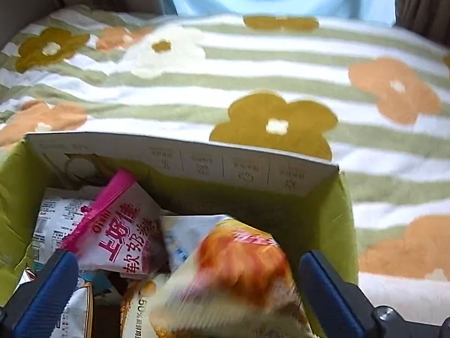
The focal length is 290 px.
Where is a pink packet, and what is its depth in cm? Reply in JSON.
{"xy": [120, 229], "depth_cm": 23.1}
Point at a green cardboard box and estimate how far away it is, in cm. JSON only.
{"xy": [185, 158], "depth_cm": 22.7}
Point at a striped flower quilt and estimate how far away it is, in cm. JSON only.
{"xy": [394, 144], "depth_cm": 50.9}
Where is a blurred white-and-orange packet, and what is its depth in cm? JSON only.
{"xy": [232, 285], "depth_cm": 14.4}
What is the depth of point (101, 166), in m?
0.275
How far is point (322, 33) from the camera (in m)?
0.759
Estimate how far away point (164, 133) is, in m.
0.656
